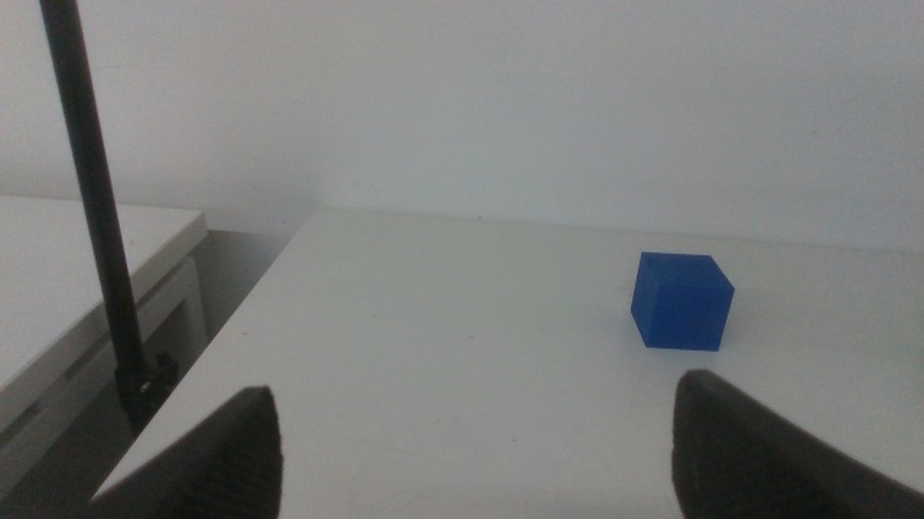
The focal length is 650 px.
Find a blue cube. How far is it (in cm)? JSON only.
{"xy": [680, 300], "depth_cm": 44.4}
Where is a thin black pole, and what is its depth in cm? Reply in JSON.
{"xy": [98, 216], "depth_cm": 44.0}
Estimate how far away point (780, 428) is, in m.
0.09
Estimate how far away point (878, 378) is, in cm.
44.1
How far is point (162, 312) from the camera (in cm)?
59.1
